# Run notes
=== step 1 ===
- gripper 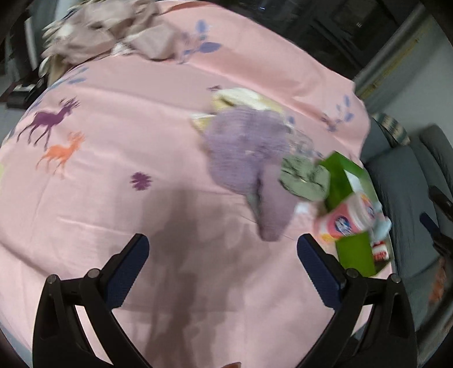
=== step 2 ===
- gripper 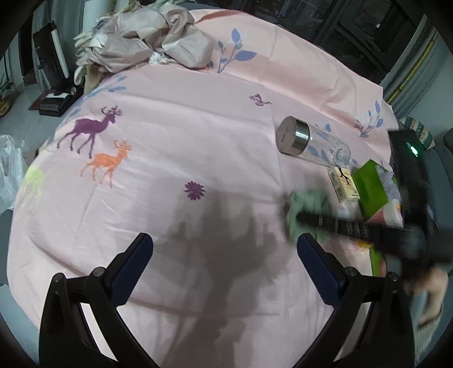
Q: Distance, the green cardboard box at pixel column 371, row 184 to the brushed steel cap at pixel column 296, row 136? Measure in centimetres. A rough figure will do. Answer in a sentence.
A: As the crow flies, the green cardboard box at pixel column 371, row 184 to the brushed steel cap at pixel column 296, row 136 is 20 cm.
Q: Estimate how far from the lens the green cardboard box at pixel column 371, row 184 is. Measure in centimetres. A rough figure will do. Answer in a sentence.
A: The z-distance from the camera to the green cardboard box at pixel column 371, row 184 is 27 cm.
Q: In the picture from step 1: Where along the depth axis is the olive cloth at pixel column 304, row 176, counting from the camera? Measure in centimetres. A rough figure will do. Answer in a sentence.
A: The olive cloth at pixel column 304, row 176 lies at roughly 28 cm from the camera.
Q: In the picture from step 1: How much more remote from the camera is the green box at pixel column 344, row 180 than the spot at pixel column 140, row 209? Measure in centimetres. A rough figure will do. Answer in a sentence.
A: Subtracting the depth of the spot at pixel column 140, row 209 from that of the green box at pixel column 344, row 180 gives 11 cm.
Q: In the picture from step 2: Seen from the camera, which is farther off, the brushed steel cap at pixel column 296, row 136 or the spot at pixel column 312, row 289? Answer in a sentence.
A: Of the brushed steel cap at pixel column 296, row 136 and the spot at pixel column 312, row 289, the more remote from the camera is the brushed steel cap at pixel column 296, row 136.
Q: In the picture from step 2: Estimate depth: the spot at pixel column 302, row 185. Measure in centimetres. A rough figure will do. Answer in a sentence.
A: The spot at pixel column 302, row 185 appears at a camera distance of 27 cm.
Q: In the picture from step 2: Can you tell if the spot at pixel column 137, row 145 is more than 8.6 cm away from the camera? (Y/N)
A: Y
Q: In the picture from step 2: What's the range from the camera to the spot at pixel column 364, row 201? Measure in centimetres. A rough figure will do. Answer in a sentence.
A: The depth of the spot at pixel column 364, row 201 is 28 cm.
